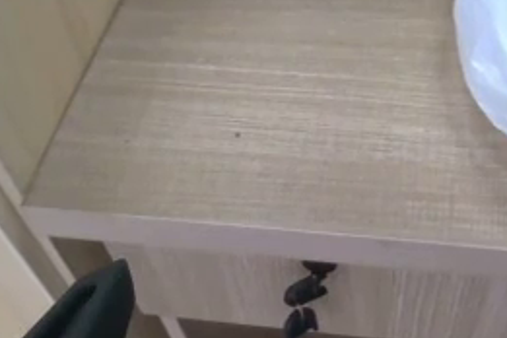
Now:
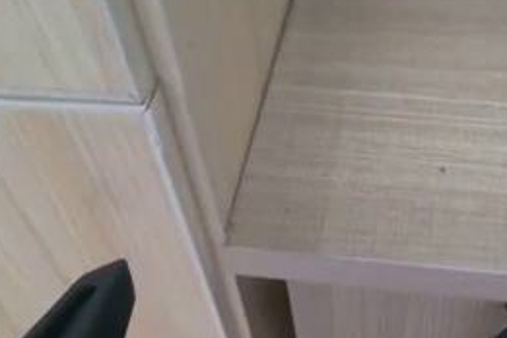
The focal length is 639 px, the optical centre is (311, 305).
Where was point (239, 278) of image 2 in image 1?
[55, 240]
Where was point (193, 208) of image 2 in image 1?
out of view
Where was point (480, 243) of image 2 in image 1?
[258, 201]
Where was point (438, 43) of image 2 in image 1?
[259, 19]
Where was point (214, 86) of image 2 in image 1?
out of view
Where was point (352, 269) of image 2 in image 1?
[140, 226]
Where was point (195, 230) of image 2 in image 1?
out of view
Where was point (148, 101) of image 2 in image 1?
out of view
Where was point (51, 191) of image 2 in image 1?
out of view
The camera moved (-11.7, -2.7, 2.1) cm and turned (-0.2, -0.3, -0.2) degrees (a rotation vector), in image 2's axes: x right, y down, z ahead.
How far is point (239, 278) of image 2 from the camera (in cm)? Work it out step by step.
Match in image 1: (55, 240)
Lens distortion: small
Corrected for the turn = (55, 240) rotated by (0.2, 0.3, 0.2) degrees = (59, 237)
Parallax in x = 59 - 239 = -180 px
Pixels from centre = 59 - 311 = -252 px
Depth = (focal length * move right - pixels from centre * move ahead) / parallax = (639 * (-11.7) - (-252) * 2.1) / (-180) = (-7476.3 - (-529.2)) / (-180) = -6947.1 / (-180) = 38.6 cm
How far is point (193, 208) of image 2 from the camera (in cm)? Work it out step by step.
Match in image 1: out of view, so can't triangulate
Depth ~ 31.3 cm
